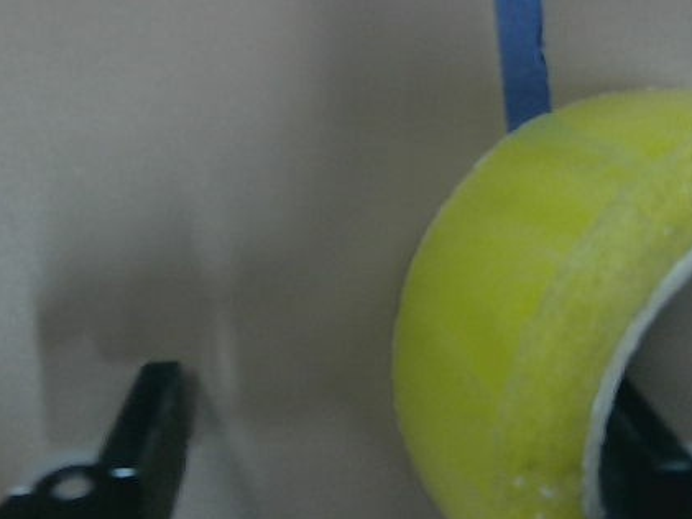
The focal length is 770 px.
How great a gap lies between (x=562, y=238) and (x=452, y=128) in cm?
4.6

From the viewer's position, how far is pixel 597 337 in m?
0.106

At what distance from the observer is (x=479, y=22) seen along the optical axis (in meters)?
0.146

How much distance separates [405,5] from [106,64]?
0.056 meters

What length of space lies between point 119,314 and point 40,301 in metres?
0.014

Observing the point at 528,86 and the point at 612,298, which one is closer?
the point at 612,298

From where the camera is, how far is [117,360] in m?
0.147

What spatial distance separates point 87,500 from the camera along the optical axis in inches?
4.03

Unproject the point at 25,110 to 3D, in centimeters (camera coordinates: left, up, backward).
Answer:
(5.7, 2.6, -13.3)

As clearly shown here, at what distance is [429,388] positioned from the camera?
0.432ft

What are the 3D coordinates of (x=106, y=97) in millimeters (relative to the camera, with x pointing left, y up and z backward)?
(43, 29, -135)

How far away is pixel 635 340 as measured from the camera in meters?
0.108

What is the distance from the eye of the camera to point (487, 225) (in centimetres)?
13.1

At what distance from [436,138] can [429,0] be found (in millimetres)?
26

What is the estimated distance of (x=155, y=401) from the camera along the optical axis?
132 mm

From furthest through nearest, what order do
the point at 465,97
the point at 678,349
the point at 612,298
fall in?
the point at 678,349 → the point at 465,97 → the point at 612,298

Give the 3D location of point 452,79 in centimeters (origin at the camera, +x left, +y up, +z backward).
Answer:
(-2.1, 3.5, -14.8)

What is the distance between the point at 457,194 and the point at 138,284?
0.063 meters

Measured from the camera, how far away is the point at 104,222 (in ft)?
0.460

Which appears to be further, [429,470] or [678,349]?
[678,349]

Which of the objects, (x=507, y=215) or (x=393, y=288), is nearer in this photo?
(x=507, y=215)

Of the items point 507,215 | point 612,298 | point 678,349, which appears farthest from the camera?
point 678,349

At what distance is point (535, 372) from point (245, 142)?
0.068m
